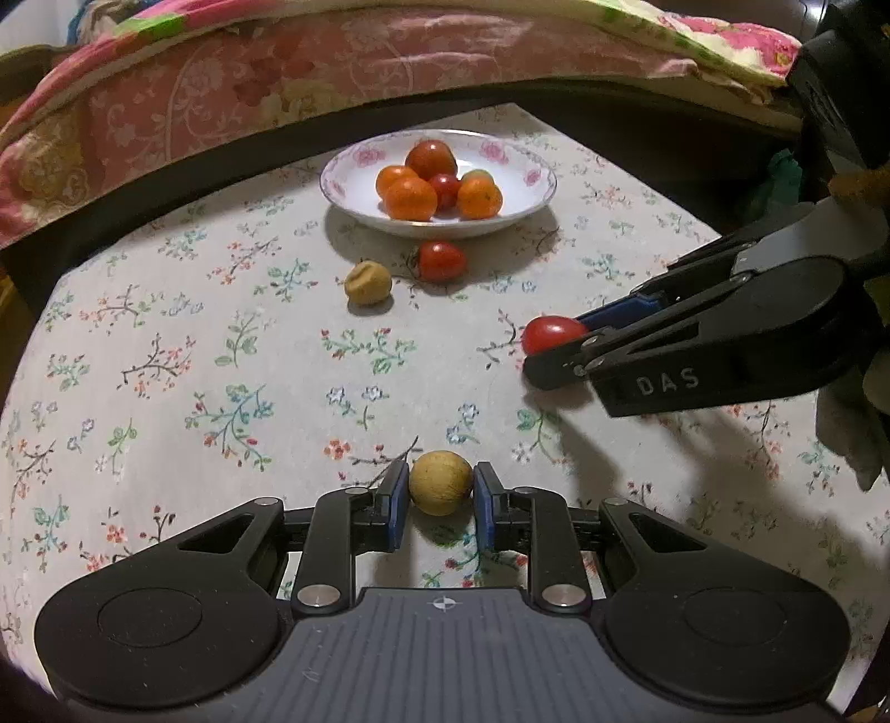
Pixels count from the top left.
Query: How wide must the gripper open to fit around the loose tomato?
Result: 0.031 meters.
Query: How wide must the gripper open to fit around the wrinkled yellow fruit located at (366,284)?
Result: 0.028 meters.
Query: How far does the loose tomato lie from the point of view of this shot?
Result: 0.243 meters.
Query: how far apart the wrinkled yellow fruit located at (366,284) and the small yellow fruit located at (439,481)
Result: 0.131 meters.
